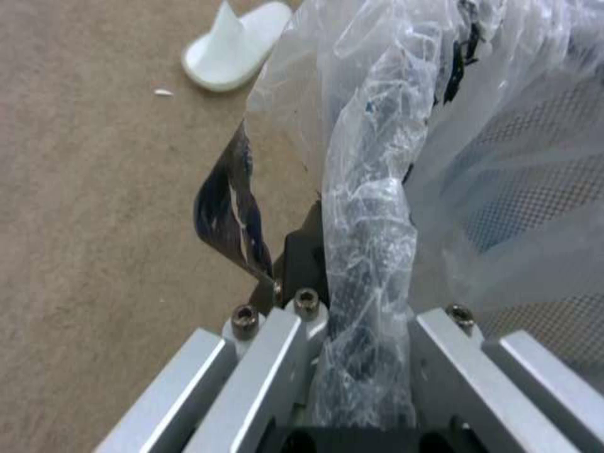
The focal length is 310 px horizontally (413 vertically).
Is the surface at (564, 241) farther from the camera than the surface at (585, 123), or is it the other way around? -> surface at (564, 241)
Give me the depth of the surface at (426, 49). Measure in meters. -> 0.104
Compute the depth of the surface at (136, 201) in camera coordinates. Measure in meters. -> 0.430
